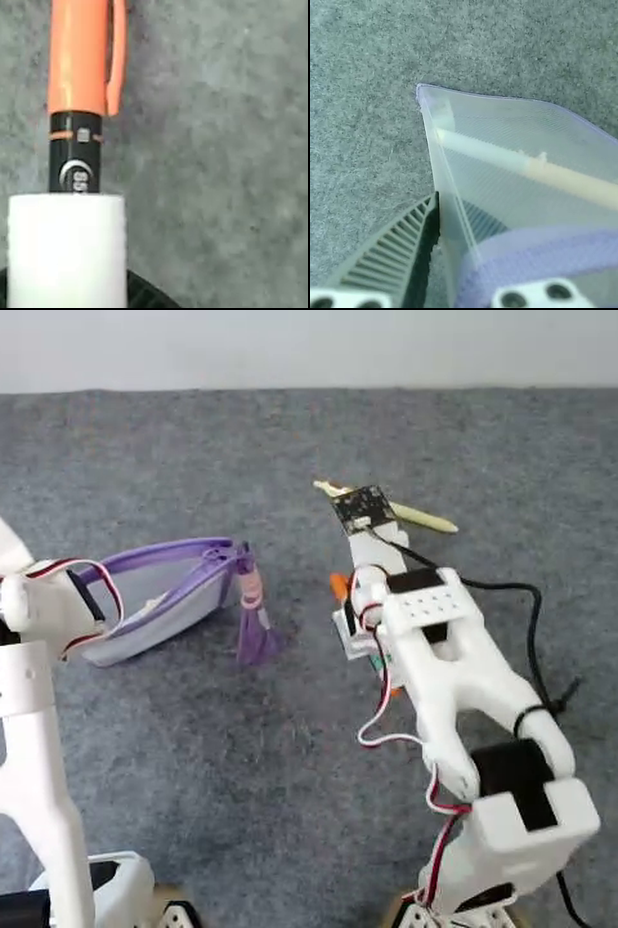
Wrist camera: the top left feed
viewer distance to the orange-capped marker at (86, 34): 12.1 cm
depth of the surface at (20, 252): 10.6 cm
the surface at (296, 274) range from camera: 14.8 cm
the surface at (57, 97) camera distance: 11.5 cm
